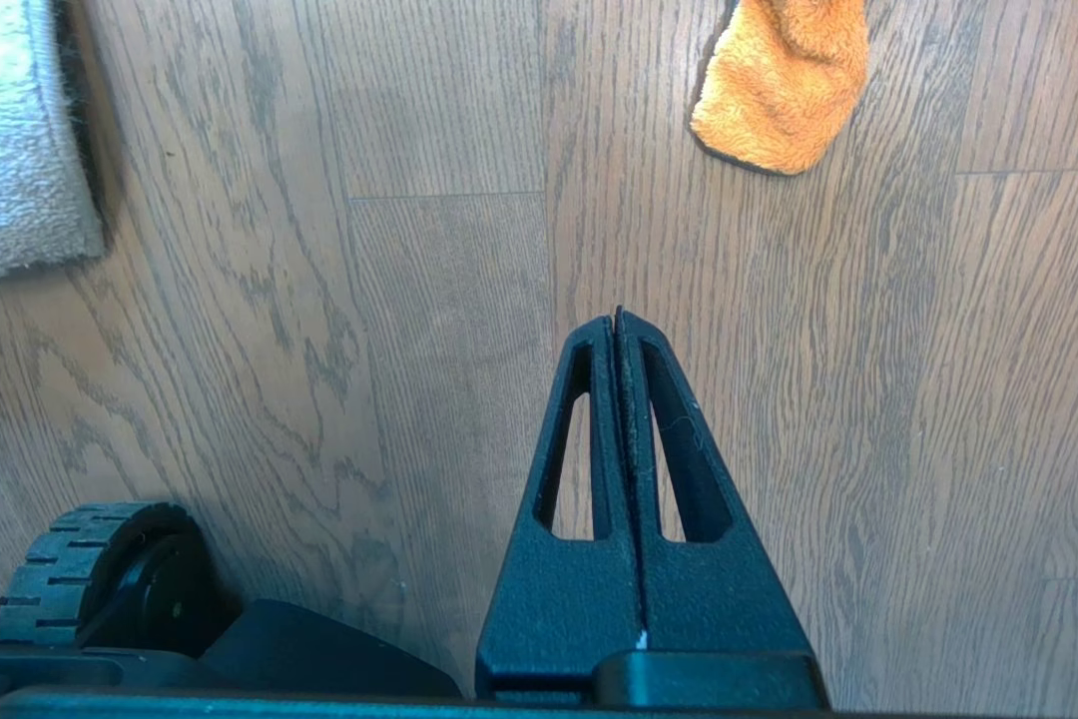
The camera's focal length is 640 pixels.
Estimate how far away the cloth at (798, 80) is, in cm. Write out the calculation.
Actual size ≈ 8.3 cm
Edge pixels: (714, 53), (858, 99)
Apparent size = √((858 − 714)² + (99 − 53)²) = 151 px
Depth = focal length × actual size ÷ apparent size = 640 × 8.3 ÷ 151 = 35.2 cm
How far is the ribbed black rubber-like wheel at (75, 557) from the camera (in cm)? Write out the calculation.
Actual size ≈ 5.8 cm
Edge pixels: (50, 529), (109, 596)
Apparent size = √((109 − 50)² + (596 − 529)²) = 89 px
Depth = focal length × actual size ÷ apparent size = 640 × 5.8 ÷ 89 = 41.7 cm
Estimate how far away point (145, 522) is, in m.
0.435
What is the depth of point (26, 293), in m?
0.433
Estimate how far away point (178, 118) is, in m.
0.390
